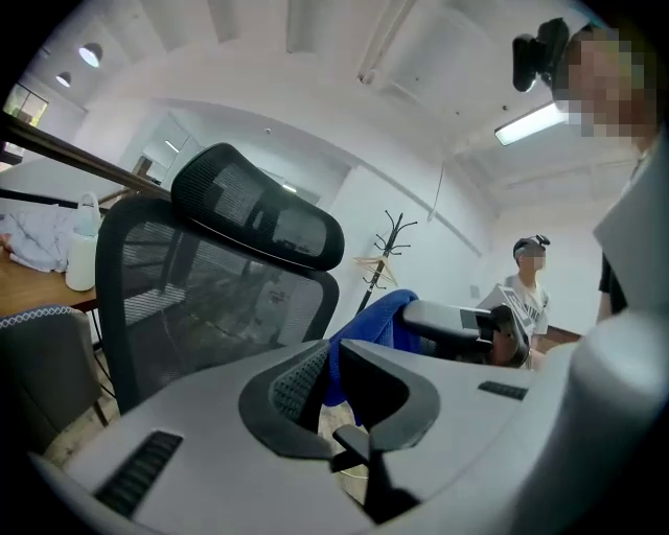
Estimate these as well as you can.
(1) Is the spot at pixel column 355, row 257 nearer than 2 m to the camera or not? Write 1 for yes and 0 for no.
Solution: 1
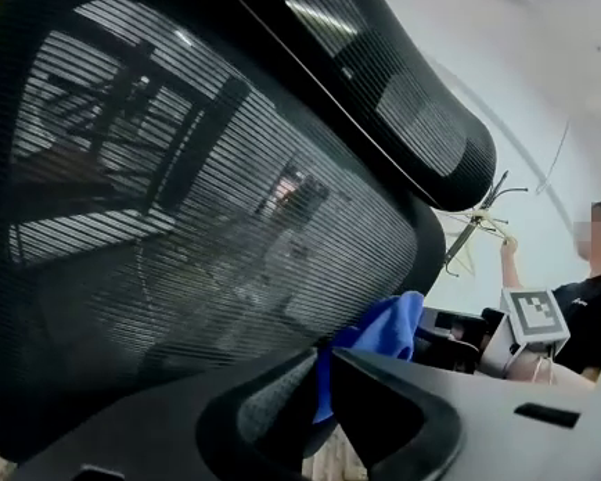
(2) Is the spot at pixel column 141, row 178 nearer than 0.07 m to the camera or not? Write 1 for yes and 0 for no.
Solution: 0
